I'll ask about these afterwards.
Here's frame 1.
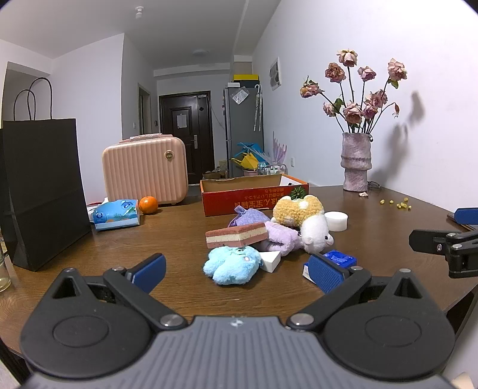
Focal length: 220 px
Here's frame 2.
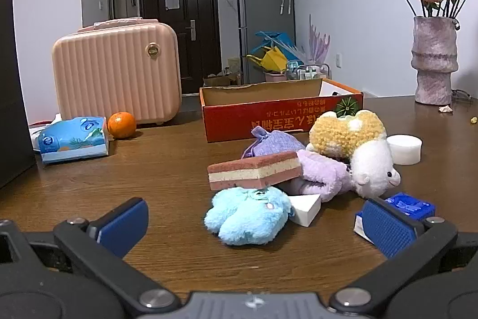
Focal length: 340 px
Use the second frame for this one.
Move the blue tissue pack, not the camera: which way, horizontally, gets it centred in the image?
right
